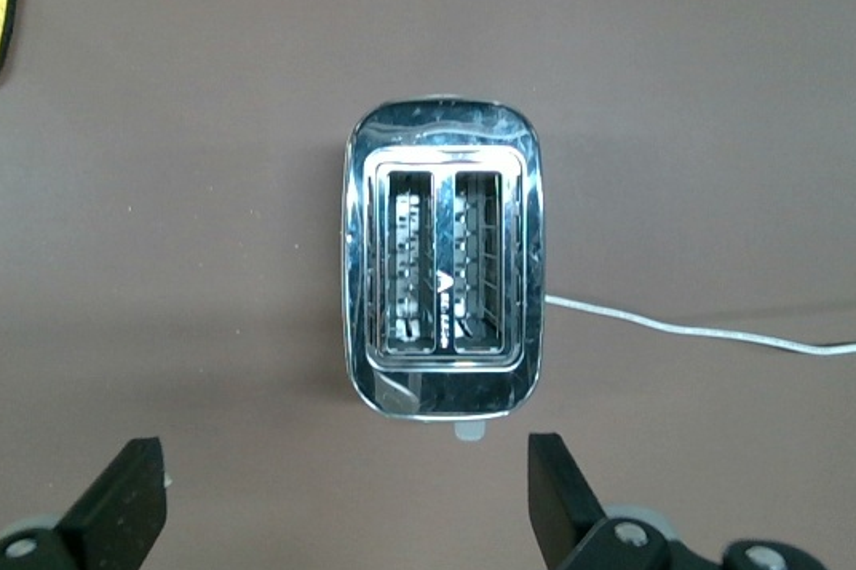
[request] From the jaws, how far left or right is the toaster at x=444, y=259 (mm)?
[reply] 58mm to the right
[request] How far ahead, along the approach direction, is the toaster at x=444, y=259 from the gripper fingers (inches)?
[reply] Approximately 12.2in
